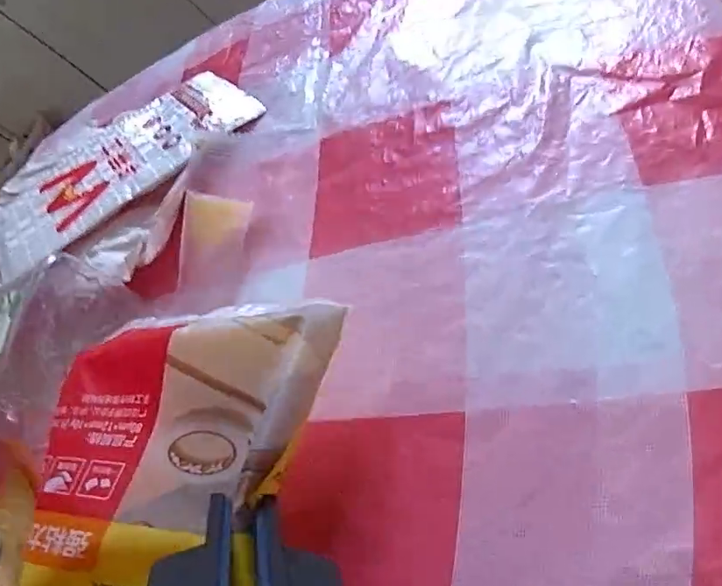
Operator: How much extra distance from the camera does the surface at <389, 35> have compared with the surface at <548, 497> (cm)?
Robot: 10.5 cm
Operator: How much extra distance from the camera does the fast-food wrapper at pixel <104, 180> have compared with the surface at <701, 420> (cm)?
Robot: 12.8 cm
Operator: How much extra distance from the camera does the surface at <44, 210> have compared with the surface at <18, 316> (cm)?
Robot: 4.8 cm
Operator: Based on this photo, what's the distance between the surface at <18, 316> and the yellowish scrap at pixel <213, 227> (cm)?
Robot: 8.2 cm
Operator: Give me the depth of the yellowish scrap at pixel <213, 227>. [cm]
Robot: 19.6 cm
